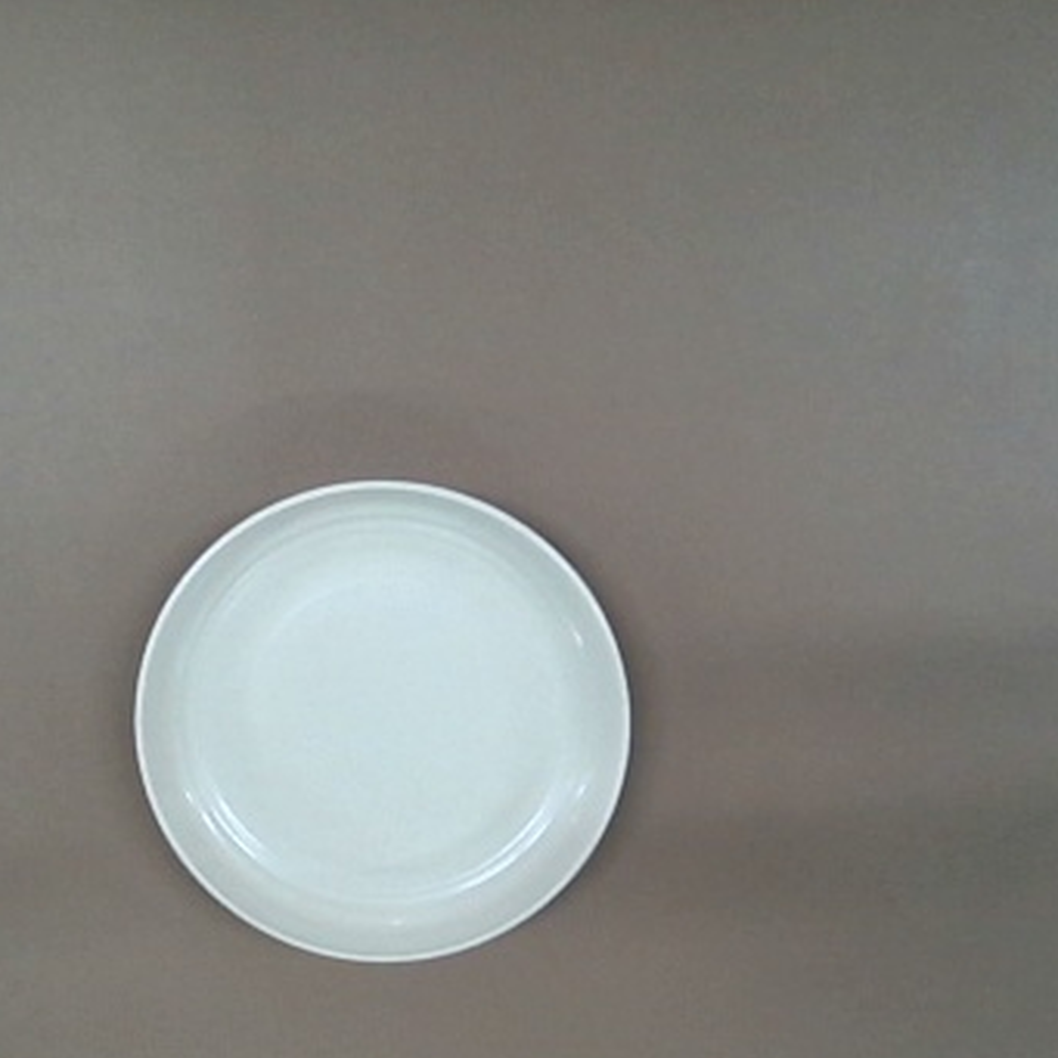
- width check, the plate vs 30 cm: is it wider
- no
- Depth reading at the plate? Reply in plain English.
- The plate sits about 50.0 cm away.
